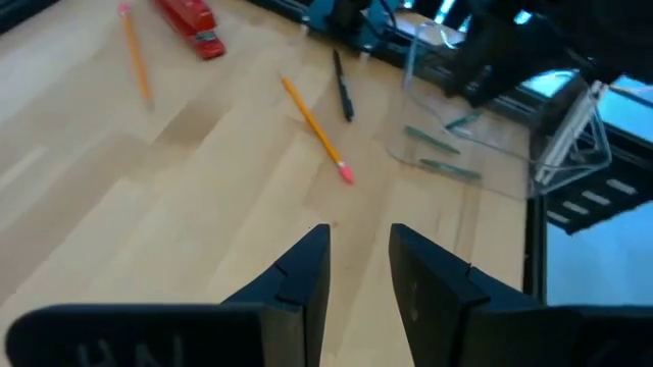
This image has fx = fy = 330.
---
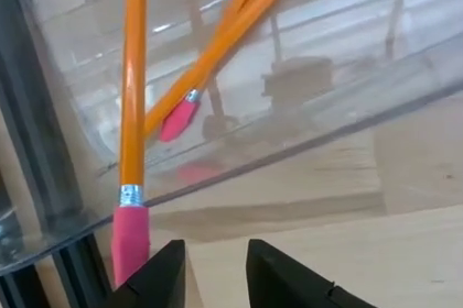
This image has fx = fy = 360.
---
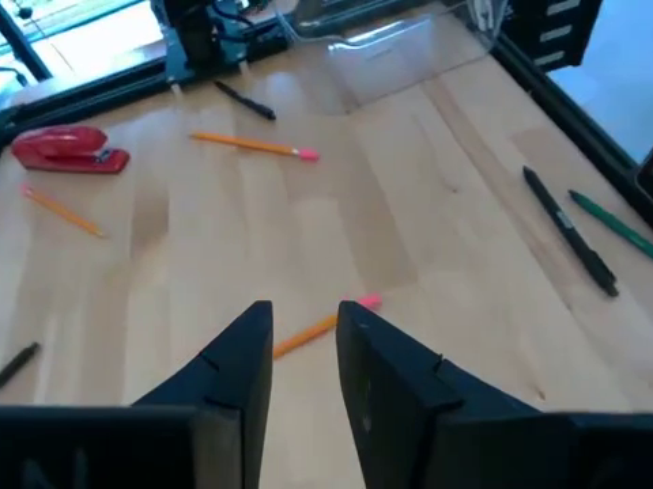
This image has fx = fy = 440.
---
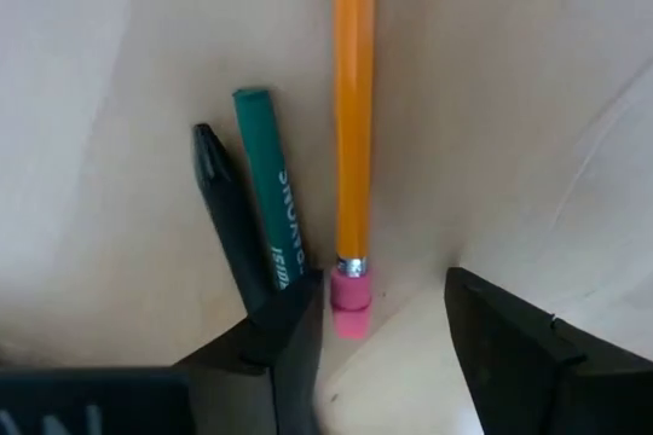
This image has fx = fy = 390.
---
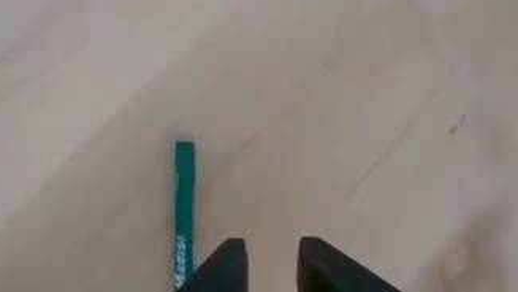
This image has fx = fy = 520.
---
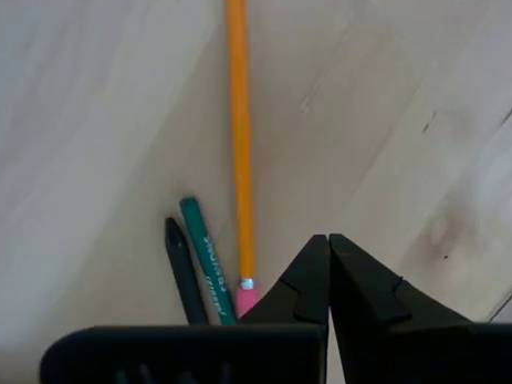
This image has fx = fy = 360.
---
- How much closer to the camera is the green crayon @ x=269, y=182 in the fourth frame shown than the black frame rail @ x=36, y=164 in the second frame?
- 11.3 cm
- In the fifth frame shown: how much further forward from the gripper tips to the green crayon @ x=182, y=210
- around 10.1 cm
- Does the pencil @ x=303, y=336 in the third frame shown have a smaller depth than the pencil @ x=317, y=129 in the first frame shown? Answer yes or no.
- yes
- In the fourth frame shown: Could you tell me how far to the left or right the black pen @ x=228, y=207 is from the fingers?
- left by 3.9 cm
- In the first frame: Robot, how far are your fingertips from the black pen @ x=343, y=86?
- around 41.0 cm
